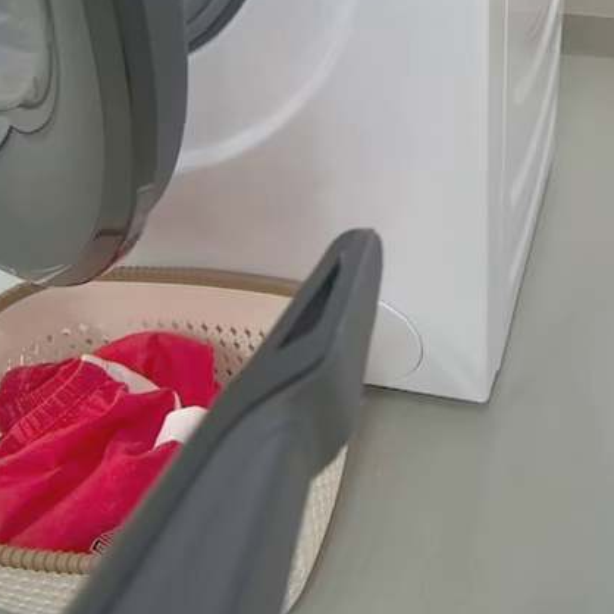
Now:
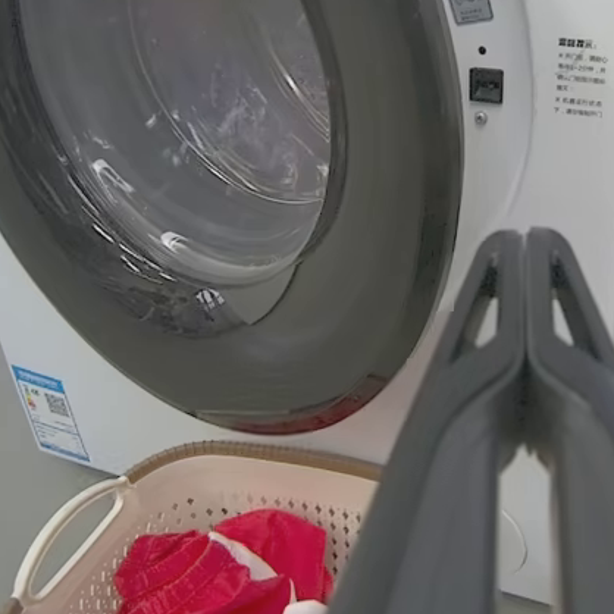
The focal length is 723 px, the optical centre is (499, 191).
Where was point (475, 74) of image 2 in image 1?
out of view
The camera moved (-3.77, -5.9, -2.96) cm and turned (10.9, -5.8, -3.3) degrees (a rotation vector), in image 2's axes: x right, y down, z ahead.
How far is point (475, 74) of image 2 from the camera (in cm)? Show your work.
Match in image 1: out of view, so can't triangulate
Depth ≈ 46.2 cm
